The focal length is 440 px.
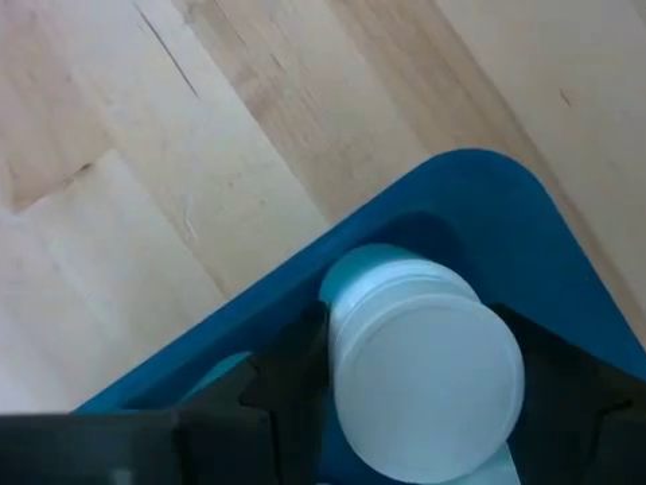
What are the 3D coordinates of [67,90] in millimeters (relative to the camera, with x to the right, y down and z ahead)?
(-89, -53, 162)

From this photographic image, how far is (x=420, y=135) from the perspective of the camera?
154 millimetres

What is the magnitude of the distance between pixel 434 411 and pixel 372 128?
0.347 ft

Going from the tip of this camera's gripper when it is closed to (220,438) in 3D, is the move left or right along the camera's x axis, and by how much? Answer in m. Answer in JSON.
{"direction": "left", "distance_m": 0.032}

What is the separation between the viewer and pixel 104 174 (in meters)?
0.16

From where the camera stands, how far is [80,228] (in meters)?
0.16

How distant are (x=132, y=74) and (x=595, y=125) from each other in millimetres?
167

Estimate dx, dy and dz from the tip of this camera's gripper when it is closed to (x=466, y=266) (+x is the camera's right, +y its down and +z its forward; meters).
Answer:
(0.030, -0.012, 0.046)

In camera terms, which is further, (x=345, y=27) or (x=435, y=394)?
(x=345, y=27)

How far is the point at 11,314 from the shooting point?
168 millimetres

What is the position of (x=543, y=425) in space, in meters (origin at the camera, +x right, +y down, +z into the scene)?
(0.038, 0.032, 0.071)

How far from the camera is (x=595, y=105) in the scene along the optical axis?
0.15 metres

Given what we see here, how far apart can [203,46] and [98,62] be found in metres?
0.04

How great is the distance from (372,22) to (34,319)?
0.16 m

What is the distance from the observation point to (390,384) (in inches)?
3.07

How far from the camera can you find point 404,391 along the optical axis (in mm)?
78

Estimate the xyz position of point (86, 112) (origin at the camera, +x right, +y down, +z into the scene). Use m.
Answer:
(-0.082, -0.046, 0.162)

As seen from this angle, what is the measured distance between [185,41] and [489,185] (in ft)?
0.39

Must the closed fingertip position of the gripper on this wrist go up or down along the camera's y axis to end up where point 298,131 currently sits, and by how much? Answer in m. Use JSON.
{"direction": "up", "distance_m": 0.060}

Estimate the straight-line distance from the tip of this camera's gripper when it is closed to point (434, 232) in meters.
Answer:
0.06

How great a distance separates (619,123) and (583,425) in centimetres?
13.5

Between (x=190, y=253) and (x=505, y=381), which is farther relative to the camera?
(x=190, y=253)

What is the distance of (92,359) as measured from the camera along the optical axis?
16.7cm

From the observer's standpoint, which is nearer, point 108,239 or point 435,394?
point 435,394

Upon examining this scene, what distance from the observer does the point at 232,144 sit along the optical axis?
0.16 metres
